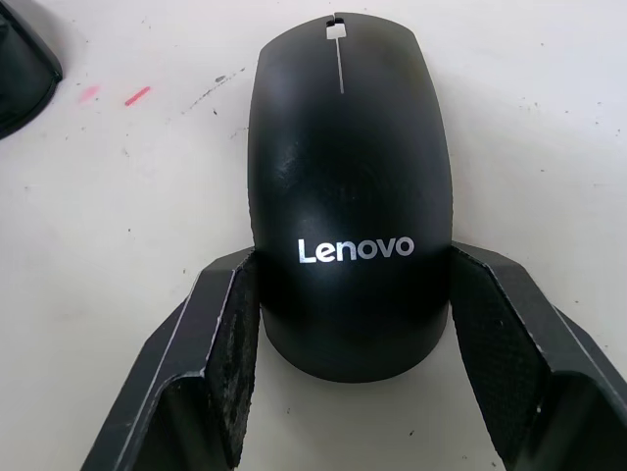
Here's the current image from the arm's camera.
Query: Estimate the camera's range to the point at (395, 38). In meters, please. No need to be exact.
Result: 0.11 meters.
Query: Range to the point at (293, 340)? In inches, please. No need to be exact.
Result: 4 inches.
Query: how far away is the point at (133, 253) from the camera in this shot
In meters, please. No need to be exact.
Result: 0.12 meters.
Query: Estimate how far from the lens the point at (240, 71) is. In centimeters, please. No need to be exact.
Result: 16 centimeters.
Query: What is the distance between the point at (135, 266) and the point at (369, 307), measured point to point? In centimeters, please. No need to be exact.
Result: 8 centimeters.
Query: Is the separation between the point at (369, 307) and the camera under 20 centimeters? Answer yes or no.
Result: Yes.
